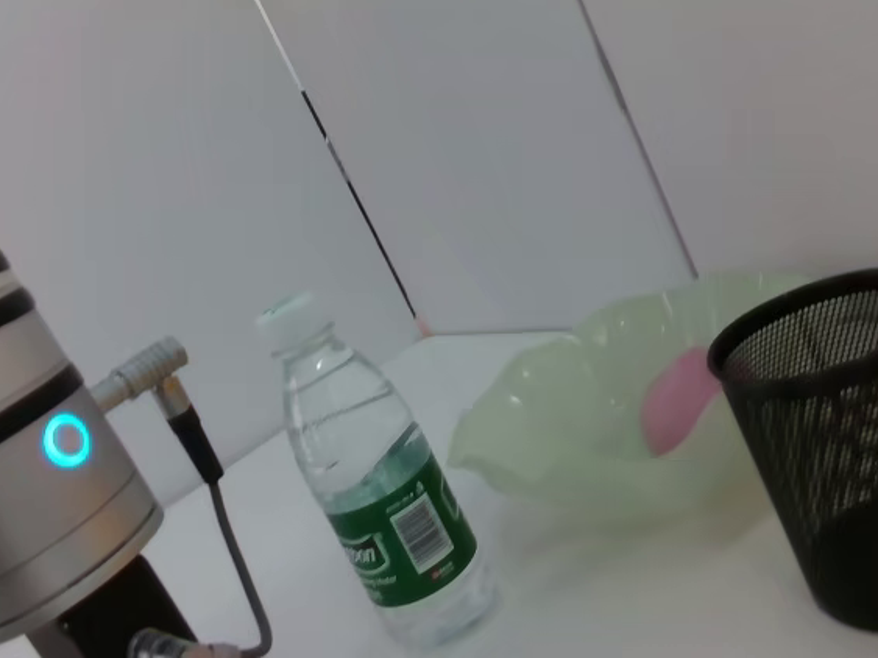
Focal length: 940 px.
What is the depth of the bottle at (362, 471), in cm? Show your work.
Actual size ~ 5.8 cm
Edges: (315, 498), (424, 438)
Size in pixels = sqrt((424 - 315)**2 + (498 - 438)**2) = 124 px
Distance = focal length * actual size / size in pixels = 940 * 5.8 / 124 = 44.0 cm
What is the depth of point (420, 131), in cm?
82.3
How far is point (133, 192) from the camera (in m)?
0.86
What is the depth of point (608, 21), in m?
0.60
